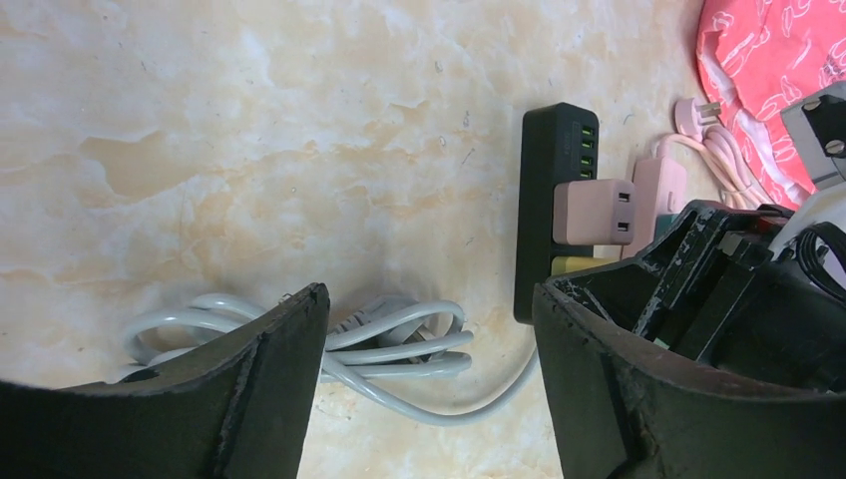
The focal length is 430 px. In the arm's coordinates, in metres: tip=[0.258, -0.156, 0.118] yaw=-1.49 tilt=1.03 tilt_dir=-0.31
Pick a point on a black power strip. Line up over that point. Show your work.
Black power strip: at (559, 147)
Going straight down, the gripper lands at: (327, 281)
Error right in the image: about 0.148 m
Error up in the image: about 0.089 m
Image right, in the arm's axes = (cos(yaw), sin(yaw)) = (cos(-1.49), sin(-1.49)) = (0.081, -0.997)
Image up, in the arm's axes = (-sin(yaw), cos(yaw)) = (0.997, 0.081)
Move = error right * image right + error up * image up = 0.148 * (0.081, -0.997) + 0.089 * (0.997, 0.081) = (0.101, -0.140) m
Goal = tip + move = (0.258, -0.156) + (0.101, -0.140) = (0.359, -0.296) m
Distance to move = sqrt(0.101^2 + (-0.140)^2) = 0.173 m
Lined up before the move (within 0.02 m)? 0.173 >= 0.02, so no
